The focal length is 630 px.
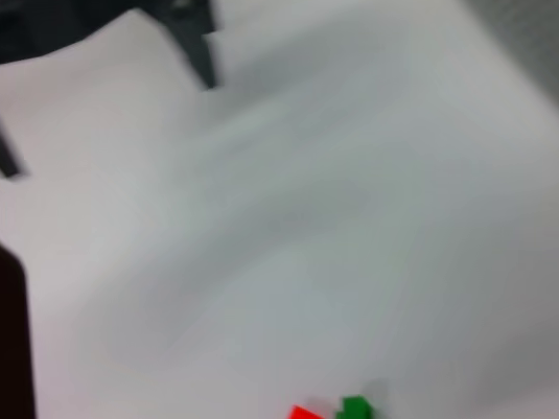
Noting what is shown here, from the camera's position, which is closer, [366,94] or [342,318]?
[342,318]

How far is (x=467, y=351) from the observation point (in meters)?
0.273

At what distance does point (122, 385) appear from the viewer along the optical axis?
1.076 feet

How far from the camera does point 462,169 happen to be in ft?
1.073

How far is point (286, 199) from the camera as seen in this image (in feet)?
1.177

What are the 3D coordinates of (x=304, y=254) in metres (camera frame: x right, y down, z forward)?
(0.013, 0.024, 0.333)

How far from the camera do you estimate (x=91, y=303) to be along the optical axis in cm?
36.8

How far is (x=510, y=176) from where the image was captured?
31.5cm

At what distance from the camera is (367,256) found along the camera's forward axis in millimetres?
318

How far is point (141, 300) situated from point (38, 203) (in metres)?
0.132

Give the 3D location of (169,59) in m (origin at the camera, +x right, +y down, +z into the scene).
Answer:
(-0.082, -0.113, 0.480)

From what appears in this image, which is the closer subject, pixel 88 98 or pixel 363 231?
pixel 363 231

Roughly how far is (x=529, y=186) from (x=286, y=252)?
12.6cm

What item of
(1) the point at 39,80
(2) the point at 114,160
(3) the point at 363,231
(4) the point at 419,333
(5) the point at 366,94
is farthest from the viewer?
(1) the point at 39,80

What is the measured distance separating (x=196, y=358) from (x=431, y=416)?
12.0 centimetres

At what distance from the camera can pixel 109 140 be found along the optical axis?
1.473 feet

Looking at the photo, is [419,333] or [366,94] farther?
[366,94]

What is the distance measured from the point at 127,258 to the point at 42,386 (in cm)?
8.2

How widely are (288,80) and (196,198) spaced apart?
10.1 cm

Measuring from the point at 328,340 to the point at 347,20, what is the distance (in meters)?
0.232

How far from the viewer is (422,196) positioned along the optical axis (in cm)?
32.6

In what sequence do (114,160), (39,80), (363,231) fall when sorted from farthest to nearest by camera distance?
(39,80) > (114,160) > (363,231)

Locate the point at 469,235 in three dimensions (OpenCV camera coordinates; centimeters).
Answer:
(9.2, 1.3, 30.4)
